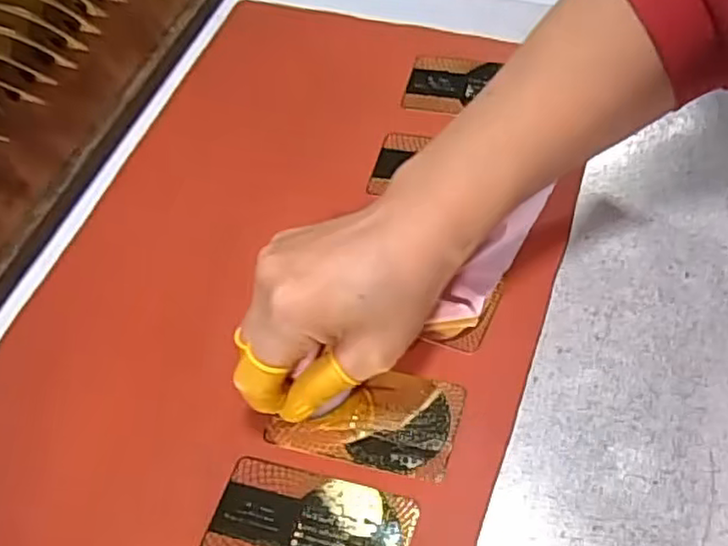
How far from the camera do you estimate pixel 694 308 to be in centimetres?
32.7

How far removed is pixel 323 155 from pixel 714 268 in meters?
0.265

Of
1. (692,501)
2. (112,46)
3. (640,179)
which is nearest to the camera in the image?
(692,501)

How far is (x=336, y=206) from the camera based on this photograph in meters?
0.479

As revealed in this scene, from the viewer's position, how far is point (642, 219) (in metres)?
0.365

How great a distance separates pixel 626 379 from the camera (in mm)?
310

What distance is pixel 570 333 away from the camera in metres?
0.330

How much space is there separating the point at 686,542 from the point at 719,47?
21.1 cm

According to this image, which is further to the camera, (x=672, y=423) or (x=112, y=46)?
(x=112, y=46)

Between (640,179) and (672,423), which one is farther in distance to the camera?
(640,179)

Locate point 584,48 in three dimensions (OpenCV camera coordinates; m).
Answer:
(0.095, -0.094, 0.292)

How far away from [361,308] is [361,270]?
16 millimetres

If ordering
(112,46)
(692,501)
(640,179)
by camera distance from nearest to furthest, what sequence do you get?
(692,501) → (640,179) → (112,46)

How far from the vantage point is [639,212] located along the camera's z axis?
0.370 meters

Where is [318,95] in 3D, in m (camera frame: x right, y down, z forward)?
(-0.027, -0.117, 0.484)

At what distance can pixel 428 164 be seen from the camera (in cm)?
30.3

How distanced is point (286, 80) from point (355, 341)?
10.36 inches

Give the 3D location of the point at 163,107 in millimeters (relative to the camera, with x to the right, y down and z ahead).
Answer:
(-128, -105, 486)

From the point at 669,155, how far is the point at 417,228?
7.66 inches

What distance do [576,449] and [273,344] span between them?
5.67 inches

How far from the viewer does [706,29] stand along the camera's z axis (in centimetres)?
27.9

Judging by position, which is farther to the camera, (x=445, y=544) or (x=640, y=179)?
(x=640, y=179)

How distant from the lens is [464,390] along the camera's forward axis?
31.0 centimetres
